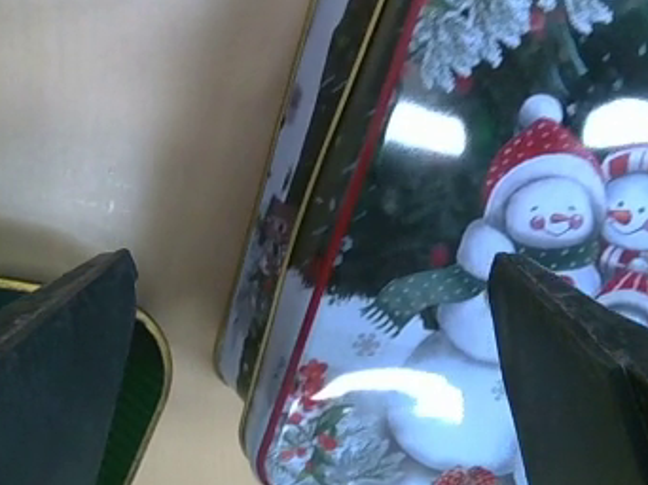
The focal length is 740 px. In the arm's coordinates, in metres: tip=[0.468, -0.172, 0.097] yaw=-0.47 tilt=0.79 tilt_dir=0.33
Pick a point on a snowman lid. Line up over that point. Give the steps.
Snowman lid: at (544, 150)
Spot straight below the gripper: (161, 164)
Gap right in the image ≈ 0.071 m
Gap up in the image ≈ 0.011 m
Image right, in the arm's axes = (cos(yaw), sin(yaw)) = (cos(-0.47), sin(-0.47)) = (0.892, -0.453)
Image up, in the arm's axes = (-sin(yaw), cos(yaw)) = (0.453, 0.892)
Move = gap right * image right + gap up * image up = 0.071 * (0.892, -0.453) + 0.011 * (0.453, 0.892) = (0.068, -0.022) m
Target = tip + move = (0.468, -0.172) + (0.068, -0.022) = (0.536, -0.194) m
Length of the move = sqrt(0.068^2 + (-0.022)^2) = 0.071 m
Lined up before the move (within 0.02 m)? 0.071 >= 0.02, so no
